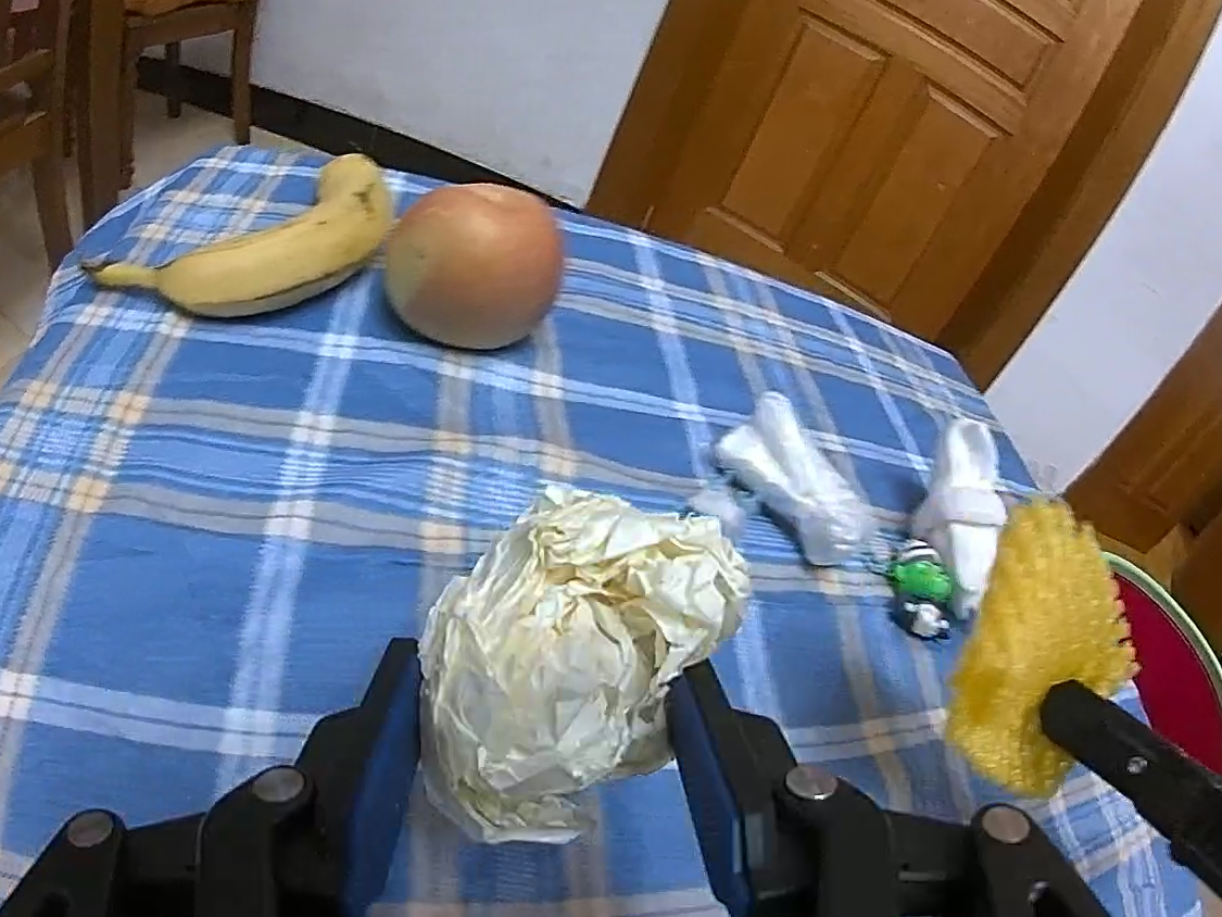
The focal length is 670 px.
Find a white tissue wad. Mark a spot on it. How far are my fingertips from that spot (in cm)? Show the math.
Where the fingertips would meet: at (553, 660), depth ≈ 13.1 cm
White tissue wad: at (553, 652), depth ≈ 9.5 cm
Forward = object depth − fingertip depth = 9.5 − 13.1 = -3.6 cm
Right of the fingertips ≈ 0.0 cm
Down from the fingertips ≈ -1.1 cm
Distance = √(forward² + right² + down²) = √((-3.6)² + 0.0² + (-1.1)²) = 3.8 cm
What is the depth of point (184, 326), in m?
0.225
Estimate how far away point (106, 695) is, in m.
0.135
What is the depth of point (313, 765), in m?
0.081
